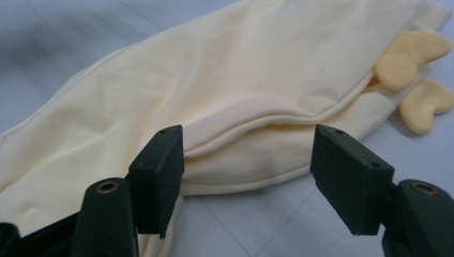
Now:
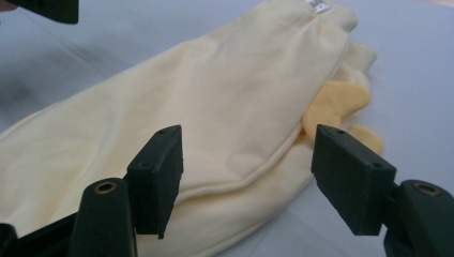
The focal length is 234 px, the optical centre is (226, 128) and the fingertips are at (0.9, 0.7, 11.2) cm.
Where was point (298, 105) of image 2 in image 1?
[371, 55]
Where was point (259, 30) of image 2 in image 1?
out of view
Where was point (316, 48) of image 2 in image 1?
[392, 0]
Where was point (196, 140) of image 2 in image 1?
[268, 82]
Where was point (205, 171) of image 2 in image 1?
[278, 106]
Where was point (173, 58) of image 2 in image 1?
[242, 10]
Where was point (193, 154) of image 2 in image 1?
[262, 96]
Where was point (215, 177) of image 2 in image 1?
[292, 110]
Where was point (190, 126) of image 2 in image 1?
[260, 71]
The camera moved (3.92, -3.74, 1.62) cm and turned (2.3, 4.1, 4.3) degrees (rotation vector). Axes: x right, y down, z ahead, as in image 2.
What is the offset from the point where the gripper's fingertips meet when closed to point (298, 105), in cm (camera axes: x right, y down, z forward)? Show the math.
Same point in image 1: (371, 55)
Lens distortion: small
Without the rotation = (371, 55) rotated by (-2.3, -4.1, -4.3) degrees = (342, 58)
Parallax in y = 58 − 105 = -47 px
Pixels from centre = 58 − 128 = -70 px
Depth = (focal length × move down − pixels from centre × move ahead) ÷ parallax = (234 × (-3.74) − (-70) × 1.62) ÷ (-47) = (-875.16 − (-113.4)) ÷ (-47) = -761.76 ÷ (-47) = 16.2 cm
Right of the camera = (x − centre x) × depth ÷ focal length = (298 − 226) × 16.2 ÷ 234 = 5.0 cm
Down from the camera = (y − centre y) × depth ÷ focal length = (105 − 128) × 16.2 ÷ 234 = -1.6 cm
From the fingertips = (right, down, depth) − fingertips = (5.0, -1.6, 16.2) − (0.9, 0.7, 11.2) = (4.1, -2.3, 5.0) cm
Would closing now pinch that exact spot? no
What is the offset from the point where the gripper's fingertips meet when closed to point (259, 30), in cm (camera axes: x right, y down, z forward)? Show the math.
Same point in image 1: out of view, so can't triangulate
Estimated depth ≈ 18.4 cm
Right of the camera = (x − centre x) × depth ÷ focal length = (259 − 226) × 18.4 ÷ 234 = 2.6 cm
Down from the camera = (y − centre y) × depth ÷ focal length = (30 − 128) × 18.4 ÷ 234 = -7.7 cm
From the fingertips = (right, down, depth) − fingertips = (2.6, -7.7, 18.4) − (0.9, 0.7, 11.2) = (1.7, -8.4, 7.2) cm
Would closing now pinch that exact spot? no
